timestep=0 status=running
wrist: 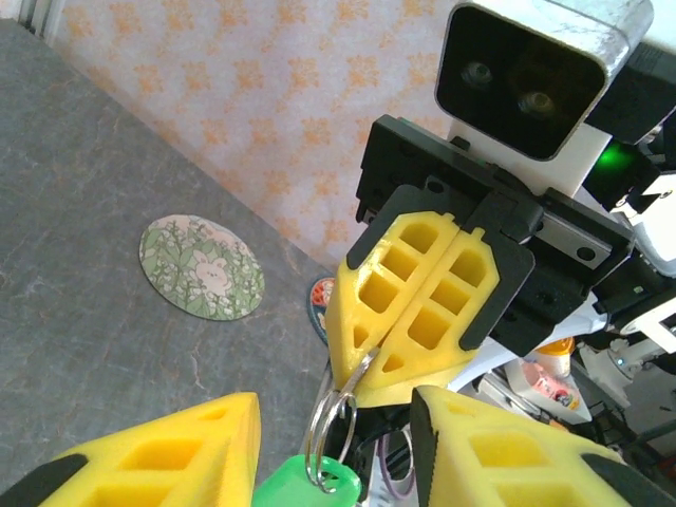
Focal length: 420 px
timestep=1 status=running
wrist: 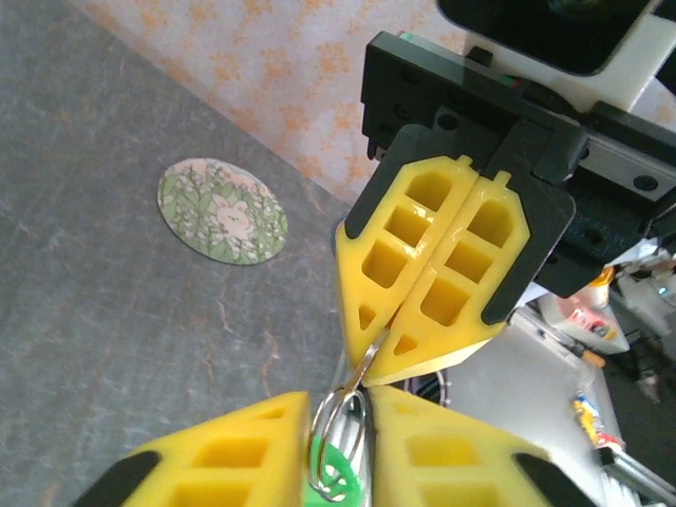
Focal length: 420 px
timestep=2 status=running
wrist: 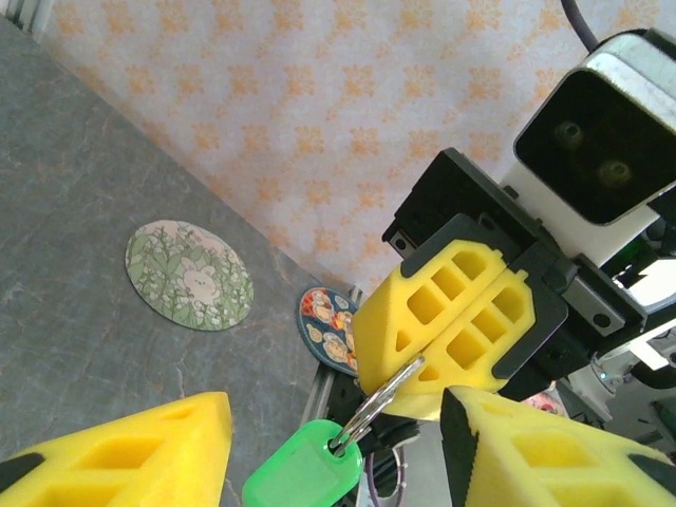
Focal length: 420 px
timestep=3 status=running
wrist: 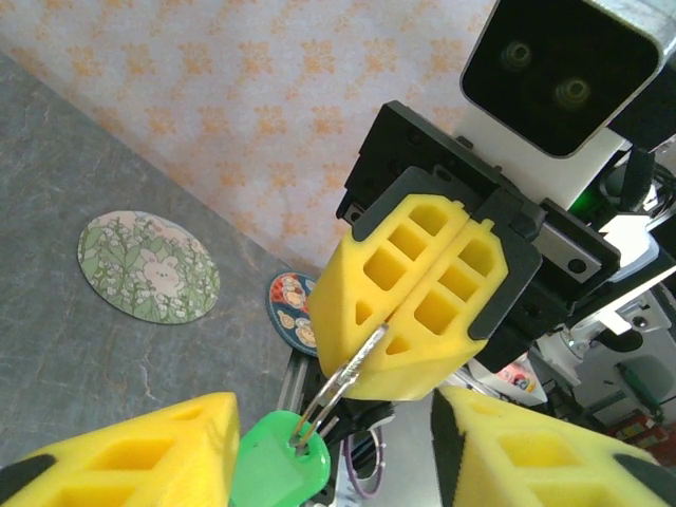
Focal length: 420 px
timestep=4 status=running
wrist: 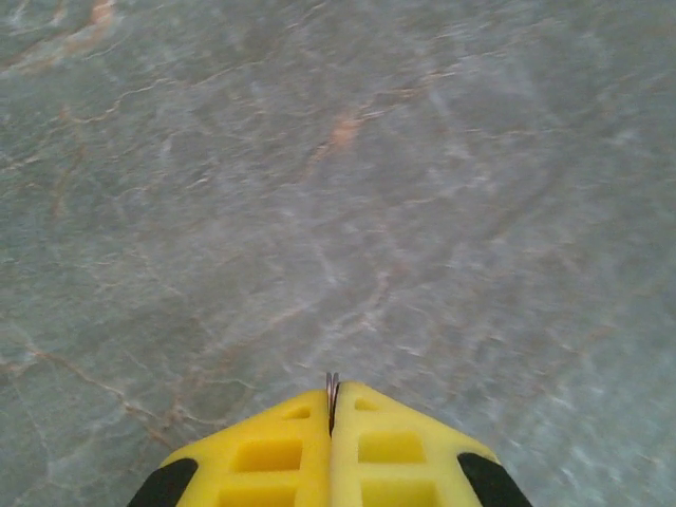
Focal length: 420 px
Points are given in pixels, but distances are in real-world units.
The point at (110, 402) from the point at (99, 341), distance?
0.9 inches
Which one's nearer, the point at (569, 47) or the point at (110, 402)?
the point at (110, 402)
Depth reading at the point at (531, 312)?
8.8 inches
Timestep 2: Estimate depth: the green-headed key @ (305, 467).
4.1 inches
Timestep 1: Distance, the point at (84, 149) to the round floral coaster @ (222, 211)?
6.9 inches
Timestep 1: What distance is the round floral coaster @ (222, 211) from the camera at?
21.7 inches
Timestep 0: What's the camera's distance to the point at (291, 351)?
22.6 inches
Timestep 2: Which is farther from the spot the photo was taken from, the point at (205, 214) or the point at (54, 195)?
the point at (205, 214)
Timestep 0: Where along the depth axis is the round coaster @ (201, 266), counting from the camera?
22.2 inches
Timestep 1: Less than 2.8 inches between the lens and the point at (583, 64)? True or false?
false
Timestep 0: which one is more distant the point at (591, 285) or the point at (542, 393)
the point at (542, 393)
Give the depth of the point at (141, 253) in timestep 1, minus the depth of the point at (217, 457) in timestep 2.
14.6 inches
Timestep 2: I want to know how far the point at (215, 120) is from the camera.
28.2 inches
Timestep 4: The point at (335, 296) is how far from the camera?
7.4 inches
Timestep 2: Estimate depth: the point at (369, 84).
25.2 inches
